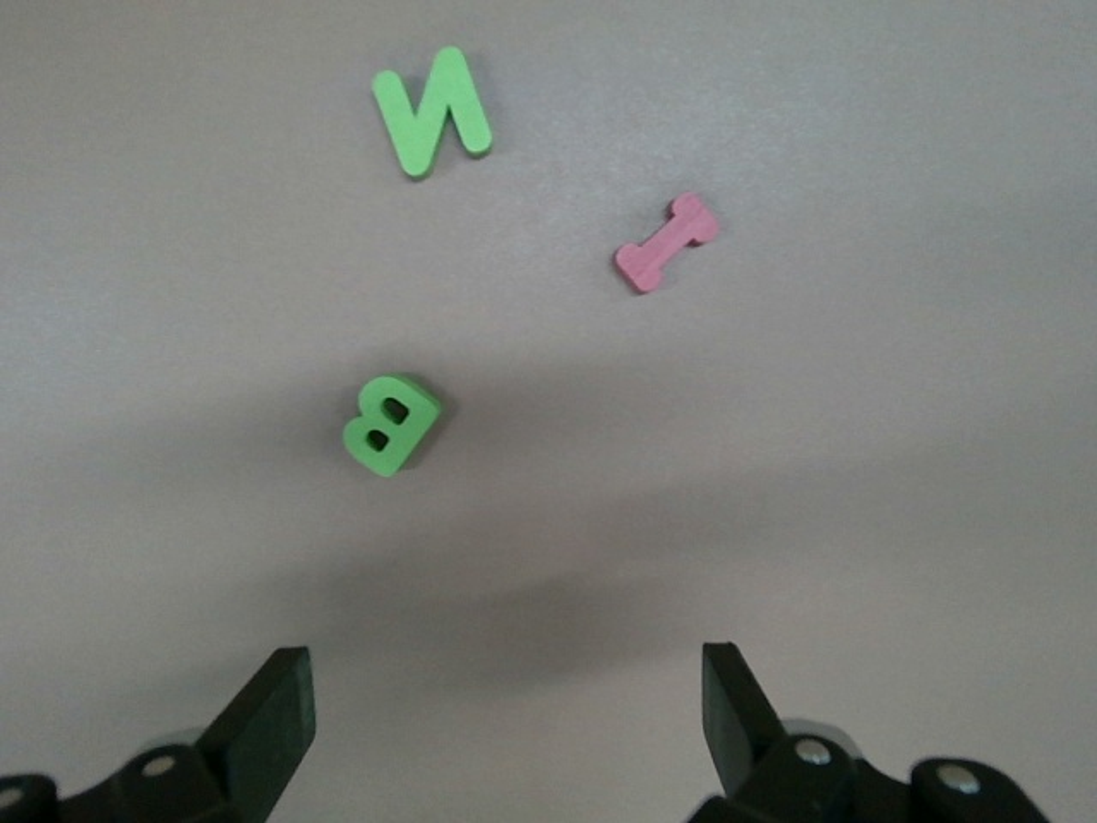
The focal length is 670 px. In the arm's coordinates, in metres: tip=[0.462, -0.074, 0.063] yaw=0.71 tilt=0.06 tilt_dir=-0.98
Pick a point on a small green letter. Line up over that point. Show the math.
Small green letter: at (451, 90)
Spot straight below the gripper: (520, 547)
Offset right in the picture ≈ -0.016 m
Offset up in the picture ≈ 0.150 m
Picture right, in the arm's axes = (cos(yaw), sin(yaw)) = (cos(0.71), sin(0.71)) = (0.758, 0.652)
Picture up, in the arm's axes = (-sin(yaw), cos(yaw)) = (-0.652, 0.758)
Move = offset right × picture right + offset up × picture up = -0.016 × (0.758, 0.652) + 0.150 × (-0.652, 0.758) = (-0.110, 0.103) m
Goal = tip + move = (0.462, -0.074) + (-0.110, 0.103) = (0.352, 0.029) m
Length of the move = √((-0.110)² + 0.103²) = 0.151 m
Already lined up (within 0.02 m)? 0.151 ≥ 0.02, so no
